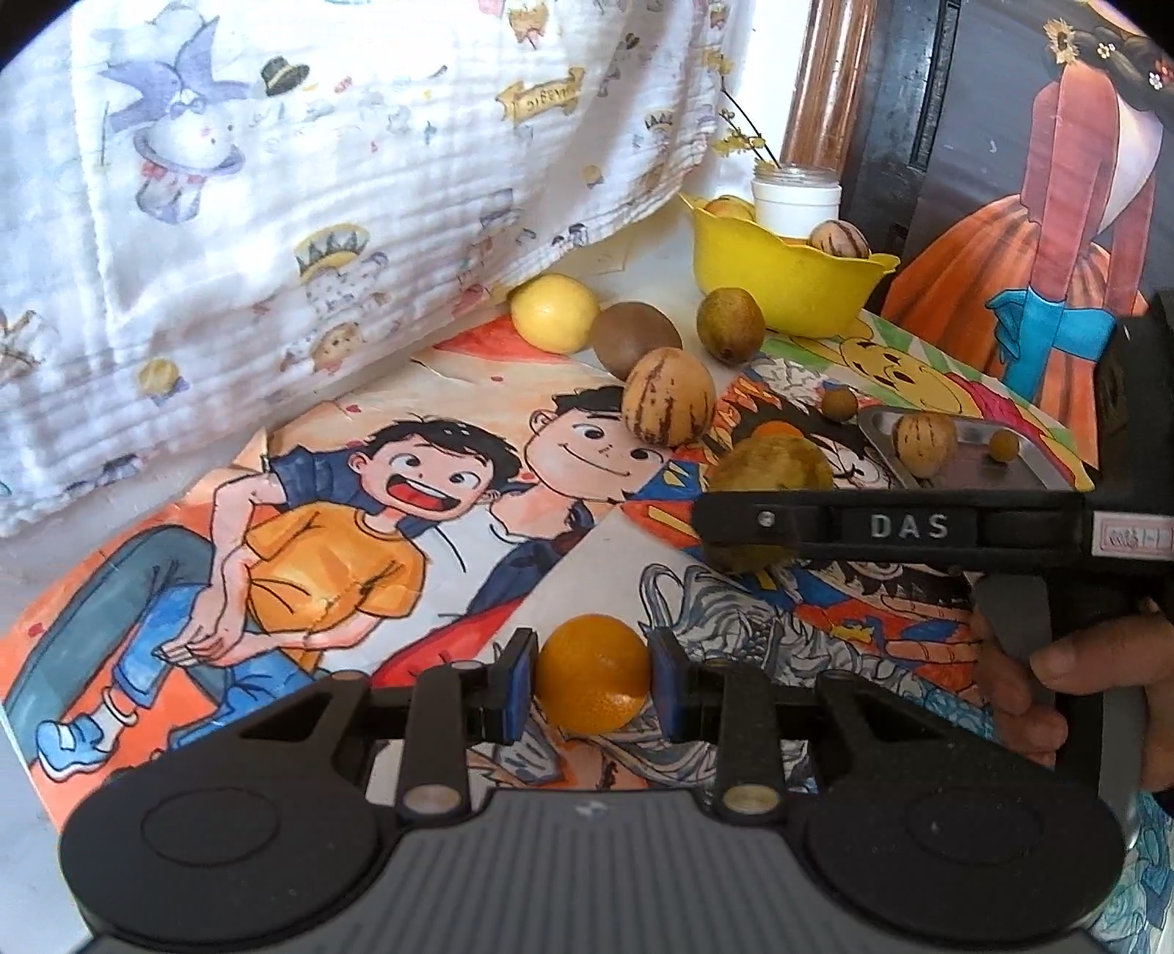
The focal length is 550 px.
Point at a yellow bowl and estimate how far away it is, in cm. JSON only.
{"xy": [808, 293], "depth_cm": 40.2}
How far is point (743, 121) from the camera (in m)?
0.426
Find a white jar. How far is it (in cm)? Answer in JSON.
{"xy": [797, 200], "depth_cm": 37.9}
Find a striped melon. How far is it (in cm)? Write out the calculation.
Position in the image: (670, 395)
Edges: (661, 445), (678, 348)
Size in the image = sqrt((678 - 661)^2 + (445 - 348)^2) = 98 px
Physical size: about 5.1 cm
Distance = focal length * physical size / size in the image = 550 * 5.1 / 98 = 28.6 cm
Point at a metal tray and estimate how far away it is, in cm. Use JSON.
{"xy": [972, 472], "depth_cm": 32.9}
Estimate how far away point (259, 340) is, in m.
0.161
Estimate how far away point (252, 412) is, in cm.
18.3
